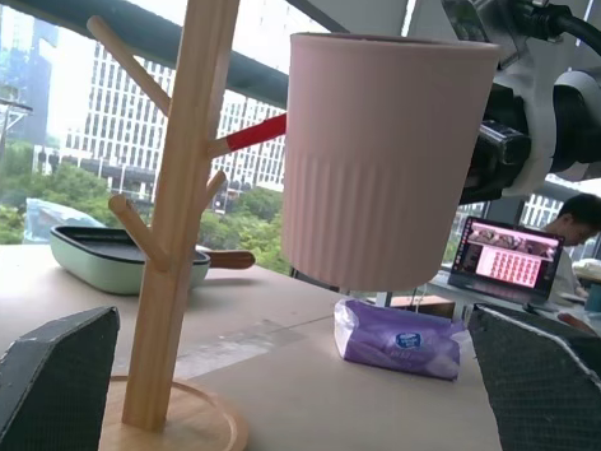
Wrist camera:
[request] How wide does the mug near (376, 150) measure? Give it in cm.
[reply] approximately 8.3 cm
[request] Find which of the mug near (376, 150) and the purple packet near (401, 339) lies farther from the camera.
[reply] the purple packet
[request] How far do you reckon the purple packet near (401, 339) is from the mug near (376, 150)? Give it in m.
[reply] approximately 0.363 m
